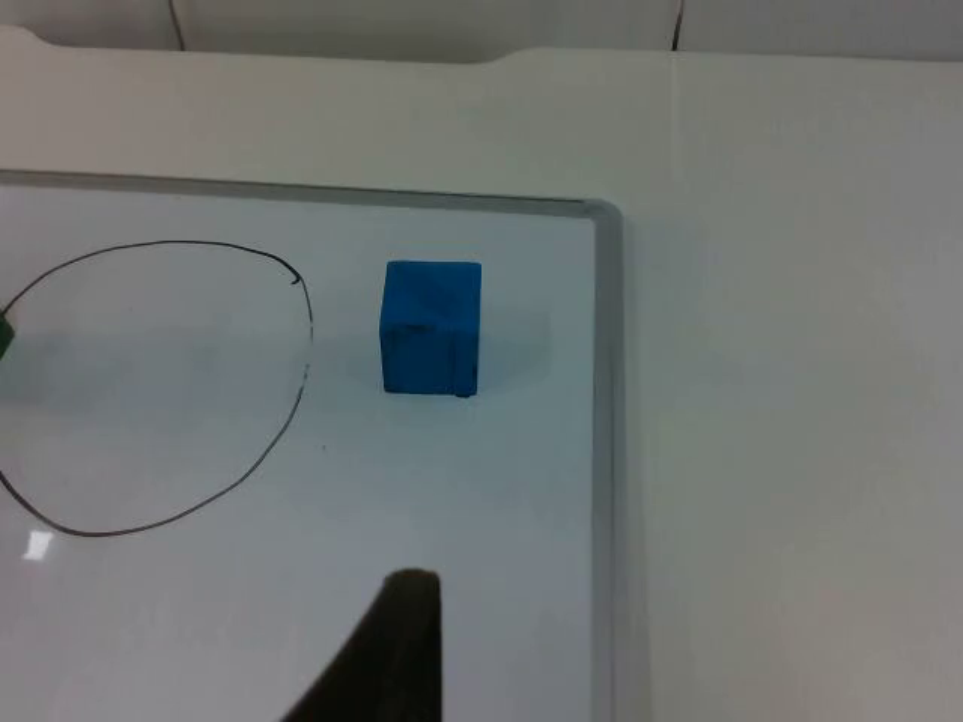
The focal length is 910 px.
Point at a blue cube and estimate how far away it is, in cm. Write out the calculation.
Position in the image: (432, 330)
Endpoints: (428, 394), (431, 261)
Span in pixels = sqrt((431 - 428)**2 + (394 - 261)**2) = 133 px
Physical span ~ 6.9 cm
Depth = focal length * physical span / span in pixels = 910 * 6.9 / 133 = 47.2 cm
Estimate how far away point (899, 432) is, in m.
0.47
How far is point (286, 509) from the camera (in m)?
0.44
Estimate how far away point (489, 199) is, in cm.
59.0
